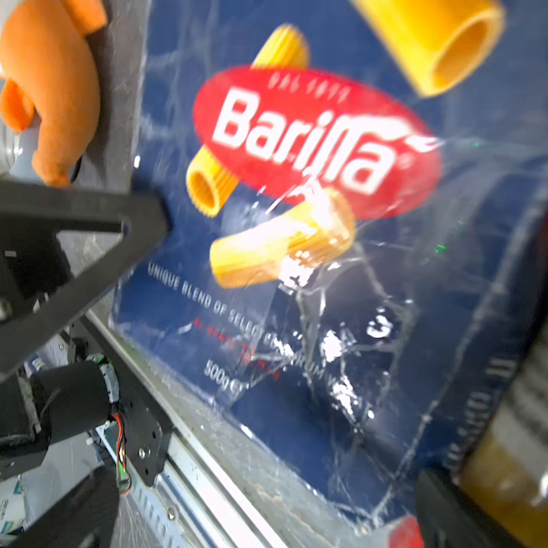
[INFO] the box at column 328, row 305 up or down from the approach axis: up
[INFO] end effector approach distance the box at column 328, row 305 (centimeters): 2.8
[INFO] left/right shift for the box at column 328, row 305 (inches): 0.8 right
